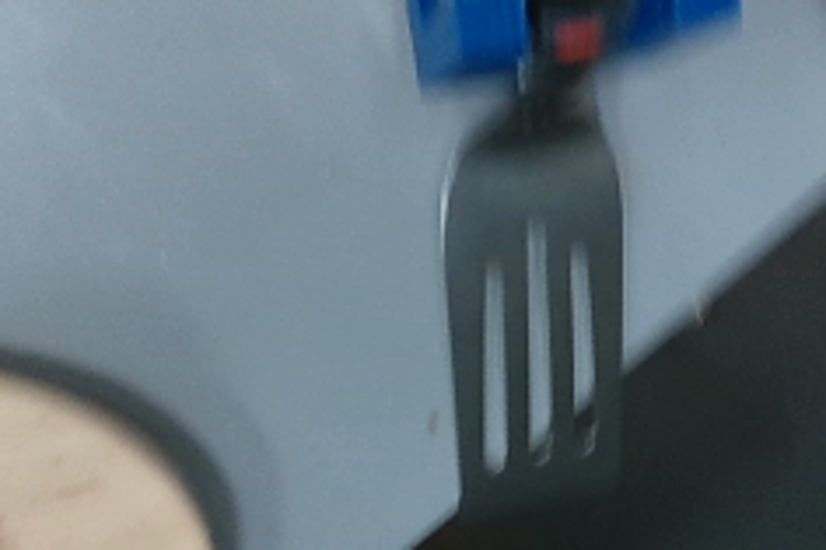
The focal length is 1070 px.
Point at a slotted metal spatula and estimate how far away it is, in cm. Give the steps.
Location: (533, 204)
Opposite edges: (445, 214), (620, 224)
Size in pixels = √((620 - 445)² + (224 - 214)²) = 175 px
Real size ≈ 4.1 cm
Distance = focal length · real size / size in pixels = 1070 · 4.1 / 175 = 25.1 cm
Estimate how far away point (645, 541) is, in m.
0.441
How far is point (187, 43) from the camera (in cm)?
20.7
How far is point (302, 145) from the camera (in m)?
0.220
